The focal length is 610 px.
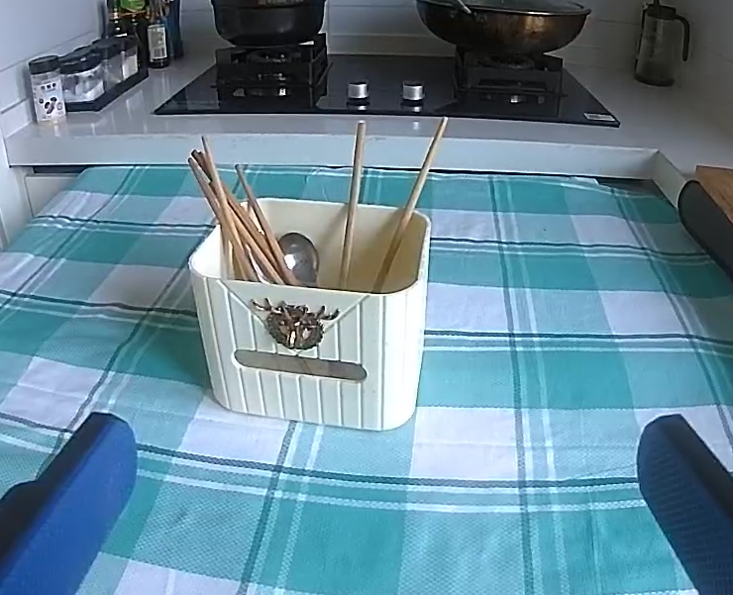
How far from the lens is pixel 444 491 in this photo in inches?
15.84

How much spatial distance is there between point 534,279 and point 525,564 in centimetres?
33.8

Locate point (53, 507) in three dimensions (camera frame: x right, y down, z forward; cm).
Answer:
(-5.2, 3.6, 8.9)

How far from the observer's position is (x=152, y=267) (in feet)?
2.089

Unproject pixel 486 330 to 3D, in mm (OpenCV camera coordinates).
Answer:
(110, 31, 550)

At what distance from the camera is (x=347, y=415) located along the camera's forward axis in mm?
444

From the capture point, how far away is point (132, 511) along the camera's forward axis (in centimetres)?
37.9

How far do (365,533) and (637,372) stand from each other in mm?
277

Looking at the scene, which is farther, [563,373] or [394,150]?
[394,150]

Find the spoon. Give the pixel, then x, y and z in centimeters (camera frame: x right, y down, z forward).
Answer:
(299, 257), at (-5.5, -3.2, 50.0)

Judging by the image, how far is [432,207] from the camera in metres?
0.755

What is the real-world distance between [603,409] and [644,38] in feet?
3.328

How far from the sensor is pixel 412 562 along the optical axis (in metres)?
0.355

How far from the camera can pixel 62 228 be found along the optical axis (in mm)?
715

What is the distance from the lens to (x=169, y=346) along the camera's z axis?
0.528 m

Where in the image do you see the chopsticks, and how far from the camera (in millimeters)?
(238, 216), 477 millimeters

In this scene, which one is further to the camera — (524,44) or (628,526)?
(524,44)

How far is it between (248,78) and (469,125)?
41.3 cm

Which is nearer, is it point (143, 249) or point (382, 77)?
point (143, 249)
